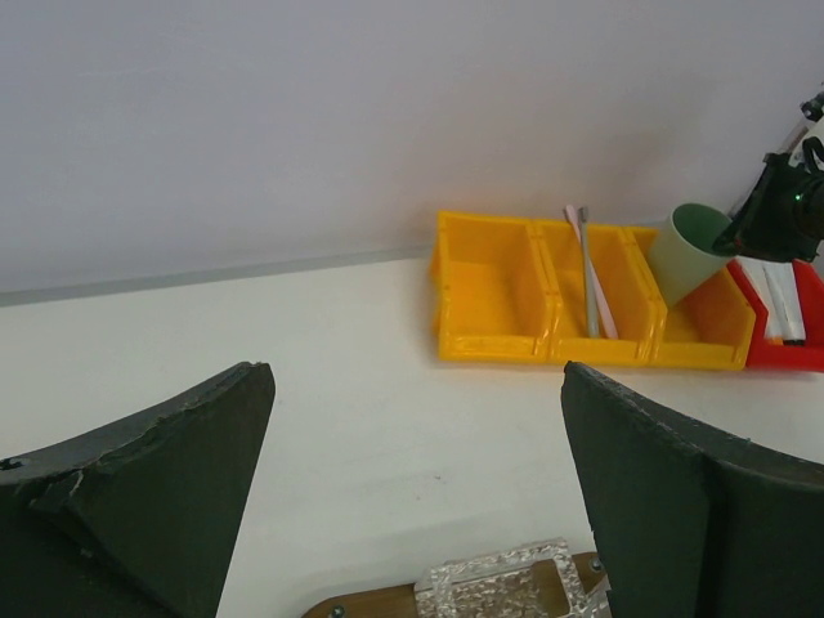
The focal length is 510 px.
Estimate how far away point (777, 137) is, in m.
0.73
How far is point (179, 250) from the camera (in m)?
0.59
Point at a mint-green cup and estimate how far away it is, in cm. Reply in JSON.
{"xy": [683, 258], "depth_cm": 58.2}
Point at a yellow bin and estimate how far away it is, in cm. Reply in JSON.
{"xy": [496, 309], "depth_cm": 62.1}
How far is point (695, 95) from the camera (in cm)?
62.8
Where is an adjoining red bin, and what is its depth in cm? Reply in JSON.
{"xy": [802, 361], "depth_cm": 58.9}
